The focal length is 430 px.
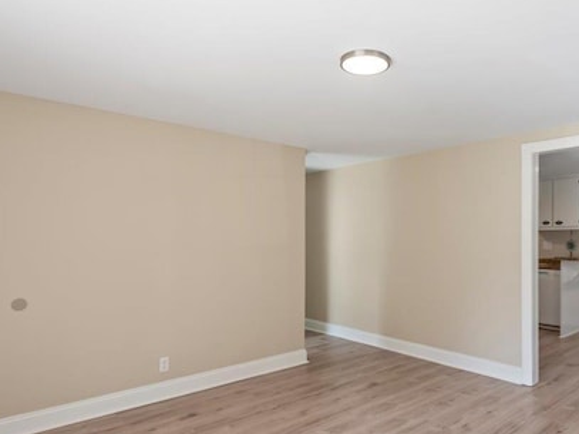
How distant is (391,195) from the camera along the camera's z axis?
16.9 ft

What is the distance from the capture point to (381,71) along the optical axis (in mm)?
2514

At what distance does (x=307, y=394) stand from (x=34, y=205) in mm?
2527

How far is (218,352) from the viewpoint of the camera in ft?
13.5

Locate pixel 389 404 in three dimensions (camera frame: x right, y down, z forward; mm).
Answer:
(809, 1521, 3372)

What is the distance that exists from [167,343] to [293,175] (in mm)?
2064

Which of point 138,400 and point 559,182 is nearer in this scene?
point 138,400

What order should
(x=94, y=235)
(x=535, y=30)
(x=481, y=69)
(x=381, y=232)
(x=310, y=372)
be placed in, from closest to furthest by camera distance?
1. (x=535, y=30)
2. (x=481, y=69)
3. (x=94, y=235)
4. (x=310, y=372)
5. (x=381, y=232)

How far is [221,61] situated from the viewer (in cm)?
256

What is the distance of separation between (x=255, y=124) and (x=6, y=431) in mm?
2840

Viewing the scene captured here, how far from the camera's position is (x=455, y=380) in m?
3.85

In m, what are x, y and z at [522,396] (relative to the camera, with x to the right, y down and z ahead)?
(1.97, 1.52, 3.37)

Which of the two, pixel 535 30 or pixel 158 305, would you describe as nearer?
pixel 535 30

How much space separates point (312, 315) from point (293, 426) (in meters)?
3.30

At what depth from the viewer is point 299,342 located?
4.67m

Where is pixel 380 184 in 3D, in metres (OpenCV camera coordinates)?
(1.14, -0.40, 5.31)

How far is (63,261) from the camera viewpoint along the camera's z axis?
3430mm

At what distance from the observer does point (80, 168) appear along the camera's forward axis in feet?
11.6

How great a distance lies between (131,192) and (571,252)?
6.20 m

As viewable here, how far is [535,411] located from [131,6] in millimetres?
3646

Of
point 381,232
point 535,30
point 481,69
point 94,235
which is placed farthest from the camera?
point 381,232

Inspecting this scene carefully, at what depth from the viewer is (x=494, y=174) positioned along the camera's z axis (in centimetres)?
401

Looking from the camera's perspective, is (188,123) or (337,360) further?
(337,360)
